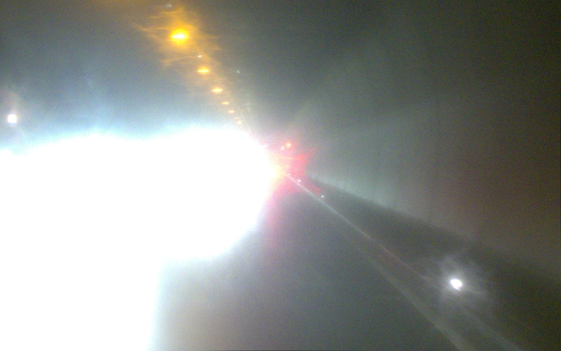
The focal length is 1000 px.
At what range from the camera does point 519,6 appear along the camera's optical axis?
1265 centimetres

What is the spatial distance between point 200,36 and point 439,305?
65.0 ft

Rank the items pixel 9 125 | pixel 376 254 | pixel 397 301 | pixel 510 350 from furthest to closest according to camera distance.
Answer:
1. pixel 9 125
2. pixel 376 254
3. pixel 397 301
4. pixel 510 350

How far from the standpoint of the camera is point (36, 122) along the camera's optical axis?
35.7 metres

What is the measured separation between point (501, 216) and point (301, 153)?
17653 millimetres

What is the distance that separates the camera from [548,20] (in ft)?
38.7

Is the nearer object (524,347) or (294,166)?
(524,347)

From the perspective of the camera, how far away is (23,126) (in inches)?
1400

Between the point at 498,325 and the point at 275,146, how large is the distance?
22680mm

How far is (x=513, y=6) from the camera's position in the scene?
12924mm

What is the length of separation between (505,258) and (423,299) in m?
2.97

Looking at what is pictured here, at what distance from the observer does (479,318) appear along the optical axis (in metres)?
8.64

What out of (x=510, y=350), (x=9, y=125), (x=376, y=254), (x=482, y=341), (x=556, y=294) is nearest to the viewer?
(x=510, y=350)

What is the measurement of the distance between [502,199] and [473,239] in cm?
123

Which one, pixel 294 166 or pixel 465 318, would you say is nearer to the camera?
pixel 465 318

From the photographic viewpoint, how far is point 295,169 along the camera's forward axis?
31071 millimetres

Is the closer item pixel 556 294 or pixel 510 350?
pixel 510 350

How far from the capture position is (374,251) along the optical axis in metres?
16.1

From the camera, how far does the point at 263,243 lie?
3095 centimetres

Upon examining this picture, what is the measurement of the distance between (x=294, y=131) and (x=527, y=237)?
1890 centimetres

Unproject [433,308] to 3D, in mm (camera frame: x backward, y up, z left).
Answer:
(-10142, -1372, -1565)

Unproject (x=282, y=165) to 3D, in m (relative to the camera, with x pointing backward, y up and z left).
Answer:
(-30.93, 0.21, -0.13)

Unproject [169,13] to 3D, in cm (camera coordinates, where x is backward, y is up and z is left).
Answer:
(-2349, 370, 255)
